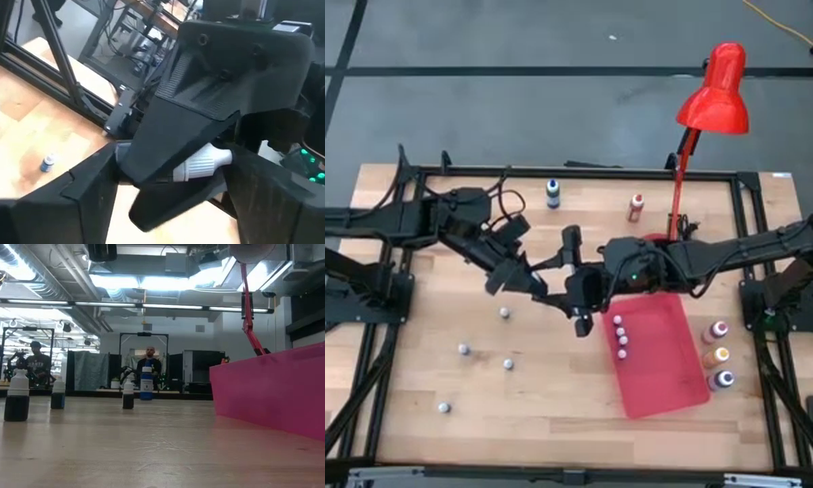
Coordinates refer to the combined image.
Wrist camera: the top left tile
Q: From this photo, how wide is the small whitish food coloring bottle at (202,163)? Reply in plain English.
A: The small whitish food coloring bottle at (202,163) measures 1.1 cm across.
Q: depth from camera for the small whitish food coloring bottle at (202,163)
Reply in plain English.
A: Along the camera's viewing axis, the small whitish food coloring bottle at (202,163) is 8.9 cm out.
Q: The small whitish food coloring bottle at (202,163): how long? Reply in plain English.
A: In the real world, the longest dimension of the small whitish food coloring bottle at (202,163) is about 2.5 cm.
